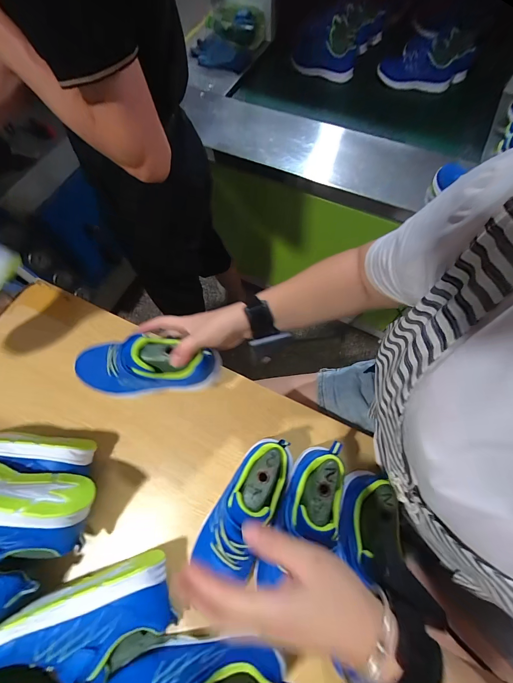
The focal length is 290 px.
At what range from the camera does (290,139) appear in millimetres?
844

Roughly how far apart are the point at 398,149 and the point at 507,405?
2.942 feet

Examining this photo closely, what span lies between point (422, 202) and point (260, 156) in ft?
1.542

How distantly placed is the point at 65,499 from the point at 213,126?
3.093ft

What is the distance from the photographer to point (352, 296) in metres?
0.432

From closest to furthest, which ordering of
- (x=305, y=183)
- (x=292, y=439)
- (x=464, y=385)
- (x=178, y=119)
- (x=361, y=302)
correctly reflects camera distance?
1. (x=464, y=385)
2. (x=361, y=302)
3. (x=292, y=439)
4. (x=178, y=119)
5. (x=305, y=183)

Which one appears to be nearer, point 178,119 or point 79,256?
point 178,119

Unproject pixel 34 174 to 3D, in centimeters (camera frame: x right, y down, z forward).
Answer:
(-73.2, -55.1, 96.1)

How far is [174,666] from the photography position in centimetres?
35.0

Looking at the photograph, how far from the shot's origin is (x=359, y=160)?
817 mm

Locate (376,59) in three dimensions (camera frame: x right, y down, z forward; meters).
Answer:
(0.452, -1.064, 1.097)

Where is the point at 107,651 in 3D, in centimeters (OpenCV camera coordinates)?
(-17.6, 36.5, 34.3)

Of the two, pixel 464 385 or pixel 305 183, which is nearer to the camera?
pixel 464 385

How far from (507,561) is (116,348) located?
0.478m

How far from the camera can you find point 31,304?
0.600 m

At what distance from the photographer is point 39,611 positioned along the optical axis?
342 mm

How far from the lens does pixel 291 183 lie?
0.813 metres

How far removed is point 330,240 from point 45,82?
88.0 centimetres

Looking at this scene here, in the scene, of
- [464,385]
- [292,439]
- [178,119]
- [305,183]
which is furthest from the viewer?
[305,183]

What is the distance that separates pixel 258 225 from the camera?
944mm

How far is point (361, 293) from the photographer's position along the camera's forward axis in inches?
16.87

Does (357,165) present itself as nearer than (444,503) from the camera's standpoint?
No

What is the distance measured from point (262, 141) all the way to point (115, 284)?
0.806 m
